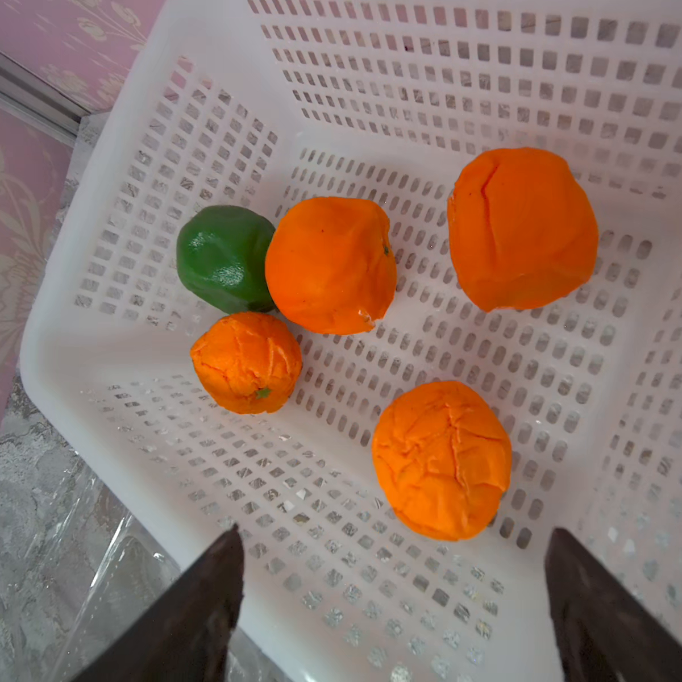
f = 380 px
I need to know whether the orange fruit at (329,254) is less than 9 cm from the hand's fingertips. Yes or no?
No
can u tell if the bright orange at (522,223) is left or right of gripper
Right
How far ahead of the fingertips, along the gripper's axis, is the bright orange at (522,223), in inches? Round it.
4 in
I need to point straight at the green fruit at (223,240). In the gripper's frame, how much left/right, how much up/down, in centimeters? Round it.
Left: 10 cm / up: 3 cm
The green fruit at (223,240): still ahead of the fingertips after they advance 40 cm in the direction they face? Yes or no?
No
